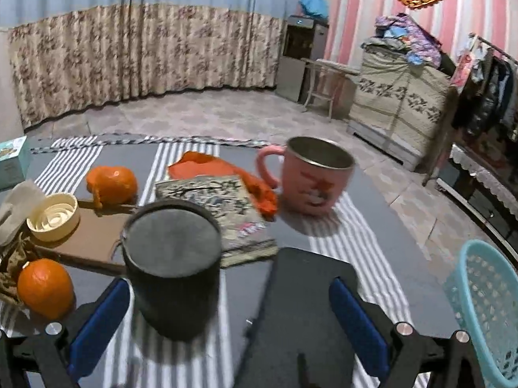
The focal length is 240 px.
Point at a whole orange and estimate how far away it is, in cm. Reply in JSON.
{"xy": [46, 288], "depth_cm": 12.7}
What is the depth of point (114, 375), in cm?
12.0
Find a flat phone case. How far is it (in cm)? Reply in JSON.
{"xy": [95, 237], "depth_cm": 20.7}
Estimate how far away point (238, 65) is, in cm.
239.3
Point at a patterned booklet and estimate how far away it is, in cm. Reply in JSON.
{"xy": [219, 208], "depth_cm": 24.4}
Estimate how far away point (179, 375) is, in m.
0.130
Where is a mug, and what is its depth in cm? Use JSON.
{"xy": [314, 176], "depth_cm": 22.2}
